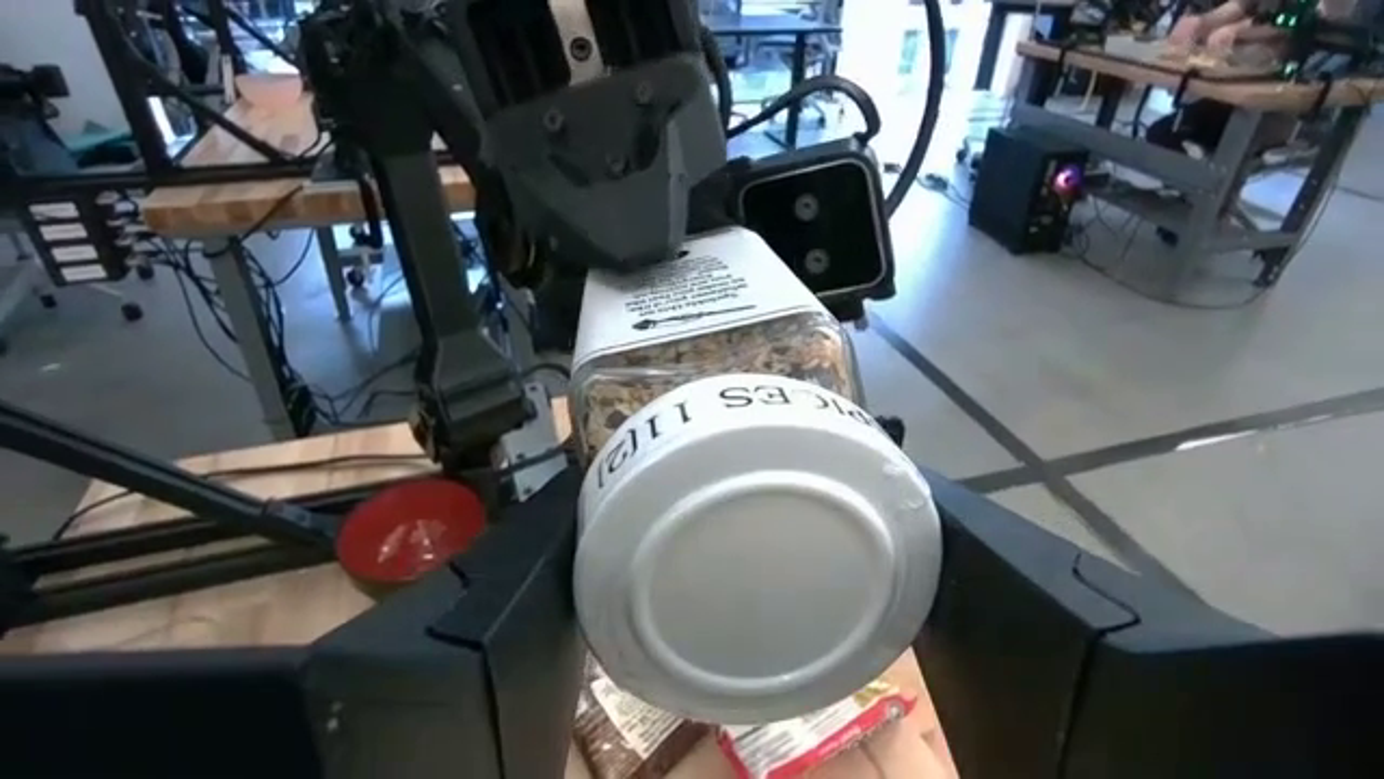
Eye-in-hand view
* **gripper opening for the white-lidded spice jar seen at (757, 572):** 4.3 centimetres
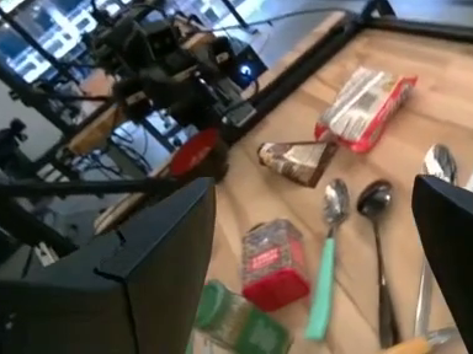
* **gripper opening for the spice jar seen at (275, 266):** 6.8 centimetres
